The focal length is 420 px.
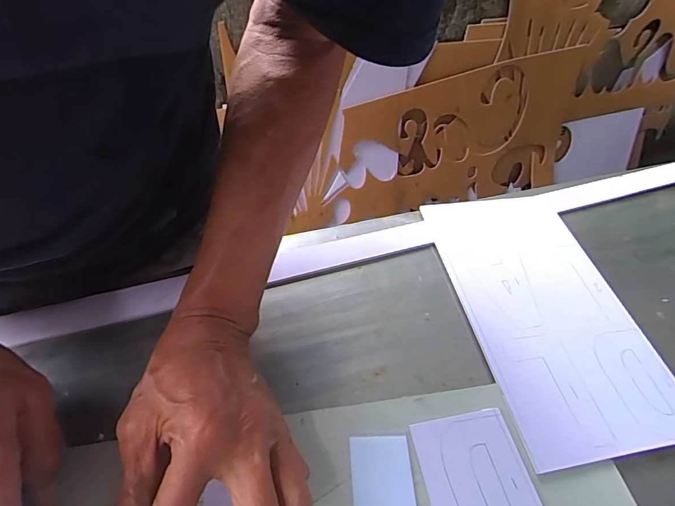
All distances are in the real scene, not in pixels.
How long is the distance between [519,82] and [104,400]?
47.92 inches

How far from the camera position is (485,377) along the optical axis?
322 mm

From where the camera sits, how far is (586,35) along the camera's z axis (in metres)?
1.10

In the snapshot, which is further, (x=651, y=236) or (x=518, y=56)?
(x=518, y=56)

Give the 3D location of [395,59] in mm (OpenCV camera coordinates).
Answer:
(33, -112, 248)

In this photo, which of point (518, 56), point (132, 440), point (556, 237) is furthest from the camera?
point (518, 56)

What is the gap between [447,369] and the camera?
1.064 feet

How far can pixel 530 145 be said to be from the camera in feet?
4.41

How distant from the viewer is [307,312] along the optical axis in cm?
34.4

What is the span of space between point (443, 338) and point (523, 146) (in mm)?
1197

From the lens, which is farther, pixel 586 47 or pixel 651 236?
pixel 586 47

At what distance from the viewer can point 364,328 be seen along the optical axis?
341 mm

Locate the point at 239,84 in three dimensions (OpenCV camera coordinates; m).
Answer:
(-0.069, -0.118, 0.296)

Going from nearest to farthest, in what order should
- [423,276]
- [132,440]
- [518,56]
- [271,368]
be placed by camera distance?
[132,440], [271,368], [423,276], [518,56]

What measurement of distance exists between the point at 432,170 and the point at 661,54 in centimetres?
77.7

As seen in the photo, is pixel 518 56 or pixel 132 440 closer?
pixel 132 440

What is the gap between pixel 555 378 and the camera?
1.059ft

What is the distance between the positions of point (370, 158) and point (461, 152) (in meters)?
0.29

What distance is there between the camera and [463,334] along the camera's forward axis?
347 millimetres

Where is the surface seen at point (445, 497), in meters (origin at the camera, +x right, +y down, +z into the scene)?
(0.067, 0.152, 0.265)

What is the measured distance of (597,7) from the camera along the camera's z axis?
1.06m

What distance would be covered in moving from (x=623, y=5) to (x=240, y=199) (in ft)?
4.15

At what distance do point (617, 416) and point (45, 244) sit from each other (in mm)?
388
